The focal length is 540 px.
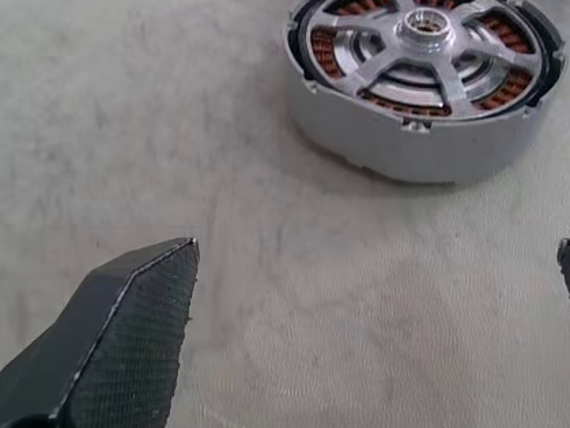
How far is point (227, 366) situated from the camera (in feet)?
0.43

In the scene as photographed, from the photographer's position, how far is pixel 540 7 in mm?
230

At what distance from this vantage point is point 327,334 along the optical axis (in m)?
0.14

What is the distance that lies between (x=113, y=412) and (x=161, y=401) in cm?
2.0

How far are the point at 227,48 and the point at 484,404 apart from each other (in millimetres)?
158

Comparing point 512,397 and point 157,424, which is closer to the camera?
point 157,424

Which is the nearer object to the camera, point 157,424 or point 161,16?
point 157,424

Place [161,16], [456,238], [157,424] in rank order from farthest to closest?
[161,16], [456,238], [157,424]

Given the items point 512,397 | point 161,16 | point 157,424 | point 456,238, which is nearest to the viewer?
point 157,424

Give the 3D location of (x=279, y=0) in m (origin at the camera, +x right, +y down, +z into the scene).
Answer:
(-0.002, -0.093, 0.233)

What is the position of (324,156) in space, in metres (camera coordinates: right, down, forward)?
(0.013, -0.019, 0.175)

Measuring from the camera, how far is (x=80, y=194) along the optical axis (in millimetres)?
167

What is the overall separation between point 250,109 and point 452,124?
0.07 meters

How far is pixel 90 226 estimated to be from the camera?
0.16 metres

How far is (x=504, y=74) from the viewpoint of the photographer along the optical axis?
0.16 meters

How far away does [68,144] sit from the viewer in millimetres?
180

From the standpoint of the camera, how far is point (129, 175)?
0.562ft

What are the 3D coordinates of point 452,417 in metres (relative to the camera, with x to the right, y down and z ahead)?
(0.039, 0.047, 0.121)

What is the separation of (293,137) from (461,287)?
0.07 meters

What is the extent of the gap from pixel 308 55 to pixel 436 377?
0.343 feet

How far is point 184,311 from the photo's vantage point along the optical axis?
10.5cm

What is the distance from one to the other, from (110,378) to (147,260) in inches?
0.87

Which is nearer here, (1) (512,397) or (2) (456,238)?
(1) (512,397)
